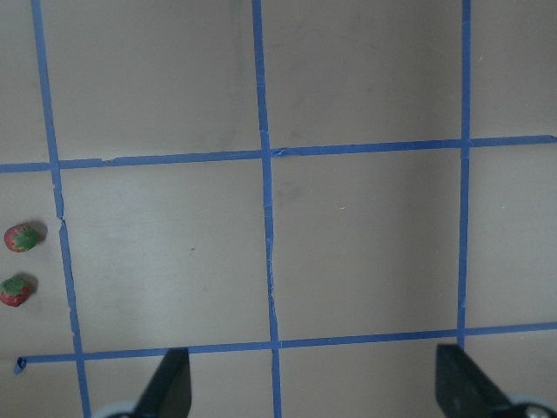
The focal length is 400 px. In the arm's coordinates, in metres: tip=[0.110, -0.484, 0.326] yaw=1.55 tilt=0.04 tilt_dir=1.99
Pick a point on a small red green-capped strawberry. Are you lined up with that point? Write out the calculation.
Small red green-capped strawberry: pixel (20, 239)
Where the gripper would land: (282, 235)
Offset right in the picture ≈ -0.293 m
Offset up in the picture ≈ 0.007 m
Picture right, in the arm's axes = (cos(yaw), sin(yaw)) = (cos(1.55), sin(1.55)) = (0.021, 1.000)
Picture up, in the arm's axes = (-sin(yaw), cos(yaw)) = (-1.000, 0.021)
Move = offset right · picture right + offset up · picture up = -0.293 · (0.021, 1.000) + 0.007 · (-1.000, 0.021) = (-0.013, -0.293) m
New position = tip + move = (0.110, -0.484) + (-0.013, -0.293) = (0.097, -0.777) m
Distance to move = √((-0.013)² + (-0.293)²) = 0.293 m
Lined up (within 0.02 m)? 0.293 ≥ 0.02, so no
